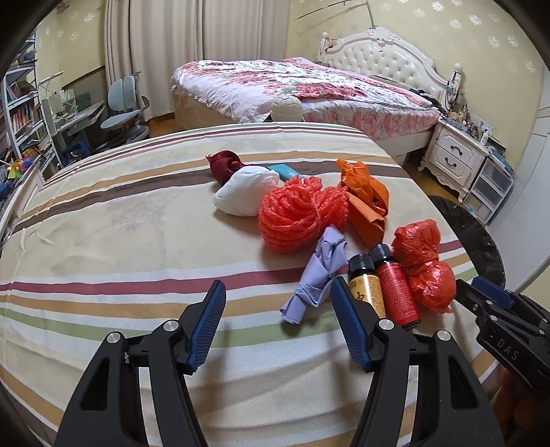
How much is the distance from the point at column 330, row 176 to the point at column 366, row 358? I need it in inches. Just the number. 8.6
How much is the distance from the point at column 206, row 312 to the point at column 308, row 320? I need it in inches. Just the number. 2.9
How much is the distance from the point at column 127, row 330 to the point at column 128, row 169? I need it in inches. Just the number. 9.9
depth of the point at column 206, row 312 relative to the point at column 366, row 358, how much more
I need it in inches. Just the number. 0.9
